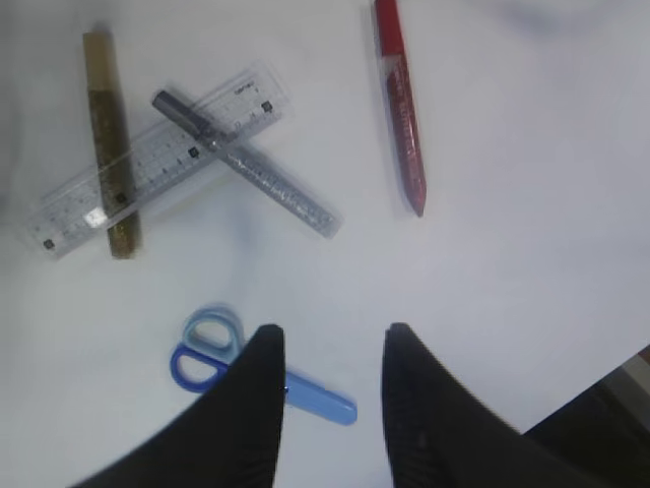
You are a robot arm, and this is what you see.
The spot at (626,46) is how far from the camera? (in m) 0.307 m
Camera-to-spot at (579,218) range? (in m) 0.318 m
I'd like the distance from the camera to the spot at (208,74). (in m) 0.299 m
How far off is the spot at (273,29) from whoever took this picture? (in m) 0.297 m
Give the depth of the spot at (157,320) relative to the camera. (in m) 0.315 m
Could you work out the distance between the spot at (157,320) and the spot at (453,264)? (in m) 0.190 m
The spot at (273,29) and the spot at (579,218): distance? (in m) 0.222 m
